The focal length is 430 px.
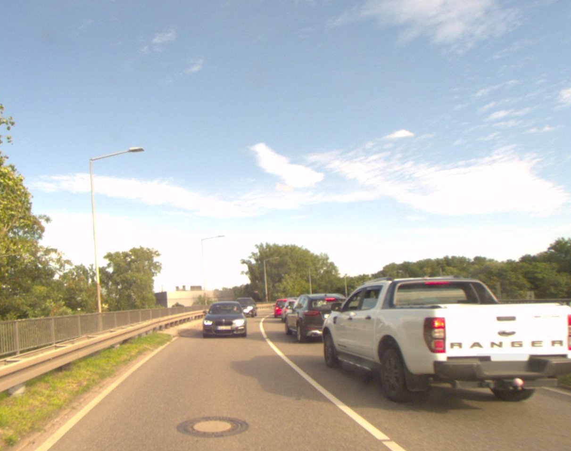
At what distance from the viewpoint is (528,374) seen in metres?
5.34

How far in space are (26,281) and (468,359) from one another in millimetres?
17888

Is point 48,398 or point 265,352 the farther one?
point 265,352

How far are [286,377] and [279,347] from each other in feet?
17.2

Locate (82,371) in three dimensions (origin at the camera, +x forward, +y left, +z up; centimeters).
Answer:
(793, 420, -296)

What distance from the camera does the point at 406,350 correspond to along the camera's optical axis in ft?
19.3

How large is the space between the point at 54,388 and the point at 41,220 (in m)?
15.0

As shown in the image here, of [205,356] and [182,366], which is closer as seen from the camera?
[182,366]

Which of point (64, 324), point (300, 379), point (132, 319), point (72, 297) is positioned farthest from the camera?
point (132, 319)

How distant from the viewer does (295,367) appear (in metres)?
9.82

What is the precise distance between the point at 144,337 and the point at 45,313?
5098mm

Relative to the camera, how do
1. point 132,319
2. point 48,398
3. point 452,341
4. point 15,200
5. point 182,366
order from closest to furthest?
point 452,341, point 48,398, point 182,366, point 15,200, point 132,319

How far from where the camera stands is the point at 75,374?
7730mm

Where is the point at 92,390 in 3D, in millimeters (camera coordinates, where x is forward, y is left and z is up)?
(6696, 3374, -2856)

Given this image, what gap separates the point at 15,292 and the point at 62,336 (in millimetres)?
5895

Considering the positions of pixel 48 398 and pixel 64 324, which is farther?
pixel 64 324

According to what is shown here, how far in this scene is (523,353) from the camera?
5.44 metres

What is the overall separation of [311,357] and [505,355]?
6.58 m

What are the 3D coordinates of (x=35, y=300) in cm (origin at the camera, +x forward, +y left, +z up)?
(1848, 1202, -344)

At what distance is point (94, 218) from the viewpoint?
1943 cm

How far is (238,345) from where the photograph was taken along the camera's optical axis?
14349 millimetres

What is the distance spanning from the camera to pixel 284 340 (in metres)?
15.7

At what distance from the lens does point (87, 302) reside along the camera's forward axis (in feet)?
60.7
